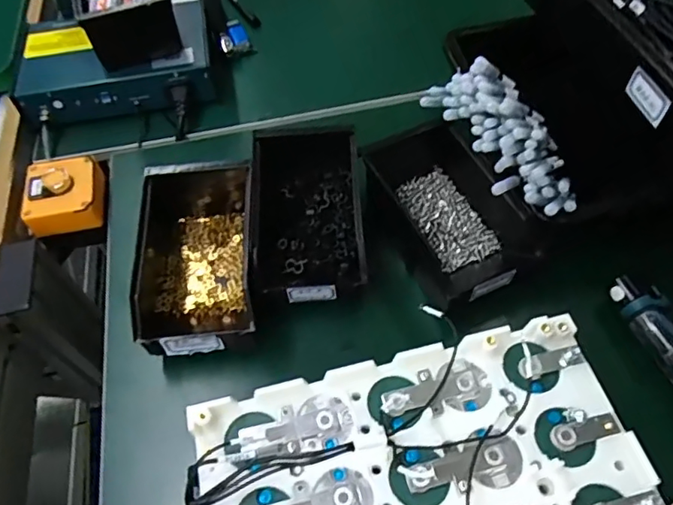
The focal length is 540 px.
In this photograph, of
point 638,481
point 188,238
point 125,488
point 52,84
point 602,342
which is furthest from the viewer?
point 52,84

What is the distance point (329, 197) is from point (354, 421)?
0.30 m

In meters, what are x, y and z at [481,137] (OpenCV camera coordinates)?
(0.129, -0.102, 0.482)

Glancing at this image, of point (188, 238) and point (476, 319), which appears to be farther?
point (188, 238)

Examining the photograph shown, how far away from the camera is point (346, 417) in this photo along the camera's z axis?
31.1cm

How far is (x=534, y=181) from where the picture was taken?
0.45m

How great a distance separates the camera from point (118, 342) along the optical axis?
1.607 ft

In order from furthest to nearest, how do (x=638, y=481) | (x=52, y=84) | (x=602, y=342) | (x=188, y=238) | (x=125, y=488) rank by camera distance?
(x=52, y=84) → (x=188, y=238) → (x=602, y=342) → (x=125, y=488) → (x=638, y=481)

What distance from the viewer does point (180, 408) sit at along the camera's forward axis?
478 mm

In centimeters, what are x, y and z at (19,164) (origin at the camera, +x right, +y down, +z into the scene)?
(-36.2, -10.1, 61.9)

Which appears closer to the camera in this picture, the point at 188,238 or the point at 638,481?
the point at 638,481

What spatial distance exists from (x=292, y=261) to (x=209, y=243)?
0.10 m

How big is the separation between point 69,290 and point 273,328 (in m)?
0.25

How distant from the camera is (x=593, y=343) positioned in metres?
0.49

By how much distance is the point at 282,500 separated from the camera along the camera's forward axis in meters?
0.29

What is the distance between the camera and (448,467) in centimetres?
29.1

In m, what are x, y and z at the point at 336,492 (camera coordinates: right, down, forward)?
(0.000, 0.128, 0.288)

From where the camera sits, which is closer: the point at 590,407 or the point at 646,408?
the point at 590,407

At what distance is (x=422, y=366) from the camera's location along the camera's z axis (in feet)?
1.06

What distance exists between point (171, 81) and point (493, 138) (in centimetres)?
38.6

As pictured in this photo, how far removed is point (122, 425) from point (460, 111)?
40.7 cm

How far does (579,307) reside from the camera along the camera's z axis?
0.49 m

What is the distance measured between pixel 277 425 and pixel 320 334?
0.19 meters
